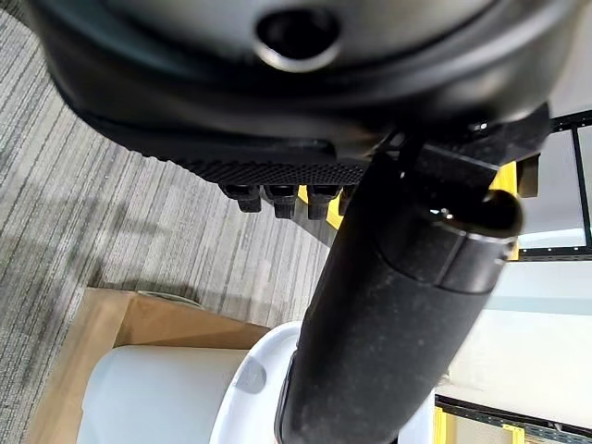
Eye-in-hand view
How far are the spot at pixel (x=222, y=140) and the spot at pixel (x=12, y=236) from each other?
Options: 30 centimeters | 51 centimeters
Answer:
51 centimeters
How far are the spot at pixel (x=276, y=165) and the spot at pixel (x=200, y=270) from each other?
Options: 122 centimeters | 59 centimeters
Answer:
59 centimeters
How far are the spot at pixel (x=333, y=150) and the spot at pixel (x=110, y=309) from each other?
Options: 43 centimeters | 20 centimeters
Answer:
43 centimeters
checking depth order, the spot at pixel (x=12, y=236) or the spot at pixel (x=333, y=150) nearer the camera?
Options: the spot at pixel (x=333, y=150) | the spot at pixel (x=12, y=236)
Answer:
the spot at pixel (x=333, y=150)
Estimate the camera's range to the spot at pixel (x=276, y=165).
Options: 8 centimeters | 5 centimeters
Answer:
8 centimeters
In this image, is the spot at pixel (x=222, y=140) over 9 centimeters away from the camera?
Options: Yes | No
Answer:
No
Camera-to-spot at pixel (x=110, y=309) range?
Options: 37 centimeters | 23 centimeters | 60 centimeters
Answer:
37 centimeters
